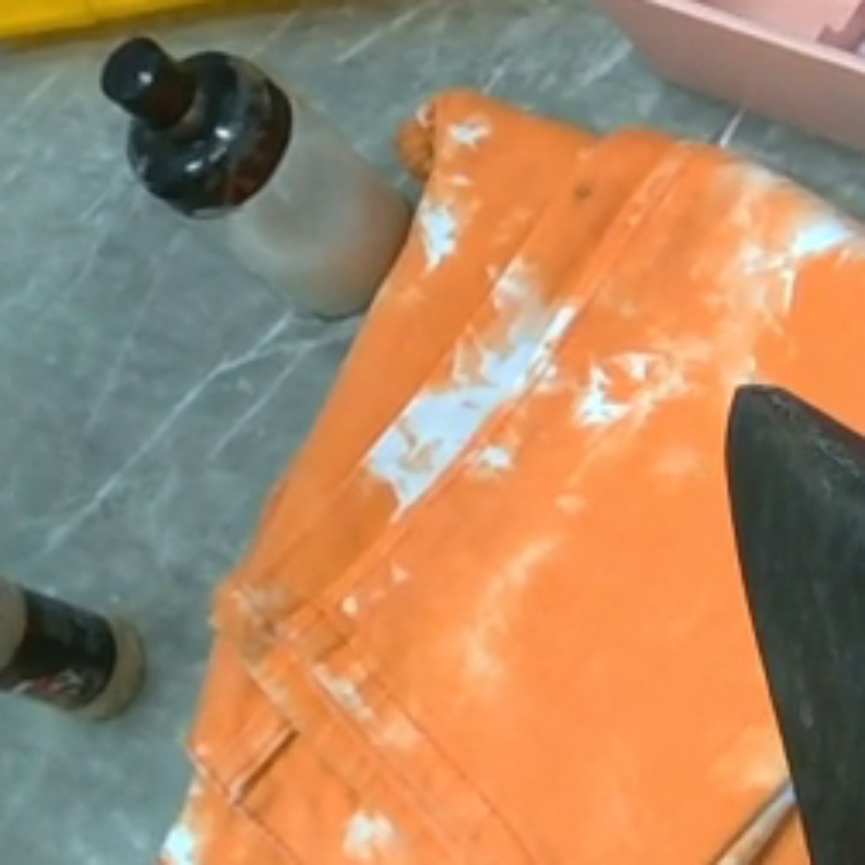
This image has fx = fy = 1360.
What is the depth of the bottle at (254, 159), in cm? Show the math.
Real span ≈ 5.5 cm
Endpoints: (206, 222), (300, 100)
Apparent span = √((300 − 206)² + (222 − 100)²) = 154 px
Distance from the camera = focal length × real span ÷ apparent span = 1360 × 5.5 ÷ 154 = 48.6 cm
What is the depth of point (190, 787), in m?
0.447
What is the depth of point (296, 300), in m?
0.543
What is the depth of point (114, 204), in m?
0.644
